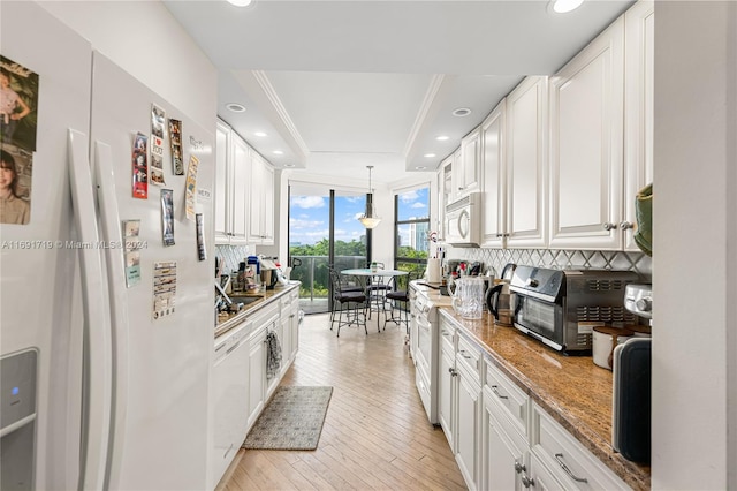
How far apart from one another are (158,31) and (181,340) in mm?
1235

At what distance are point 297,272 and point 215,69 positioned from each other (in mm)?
4528

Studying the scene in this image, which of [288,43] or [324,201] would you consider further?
[324,201]

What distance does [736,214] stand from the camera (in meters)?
0.50

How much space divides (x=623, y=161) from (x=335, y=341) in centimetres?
405

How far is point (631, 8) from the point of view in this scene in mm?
1198

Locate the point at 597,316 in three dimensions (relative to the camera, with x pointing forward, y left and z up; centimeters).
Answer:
(133, -96, -30)

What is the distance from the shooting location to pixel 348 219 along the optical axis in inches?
250

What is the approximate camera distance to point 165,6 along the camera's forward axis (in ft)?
4.29

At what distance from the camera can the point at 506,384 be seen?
4.19 feet

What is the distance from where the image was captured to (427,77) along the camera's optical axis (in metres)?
2.44

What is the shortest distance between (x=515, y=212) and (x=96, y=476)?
2087mm

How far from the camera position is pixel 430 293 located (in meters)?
3.04

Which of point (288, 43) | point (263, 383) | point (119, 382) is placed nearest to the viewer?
point (119, 382)

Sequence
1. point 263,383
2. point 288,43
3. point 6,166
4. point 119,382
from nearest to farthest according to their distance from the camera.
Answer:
point 6,166, point 119,382, point 288,43, point 263,383

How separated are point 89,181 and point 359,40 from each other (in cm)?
130

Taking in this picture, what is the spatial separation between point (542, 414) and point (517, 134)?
1567 millimetres

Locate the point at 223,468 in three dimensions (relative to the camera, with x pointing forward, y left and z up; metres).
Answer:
(1.82, 0.84, -1.29)

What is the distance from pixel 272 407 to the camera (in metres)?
2.73

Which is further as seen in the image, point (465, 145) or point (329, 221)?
point (329, 221)

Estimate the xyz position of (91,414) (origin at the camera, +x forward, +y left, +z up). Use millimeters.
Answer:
(610, 536, -326)

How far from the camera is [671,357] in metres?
0.58

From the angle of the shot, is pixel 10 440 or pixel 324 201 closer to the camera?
pixel 10 440
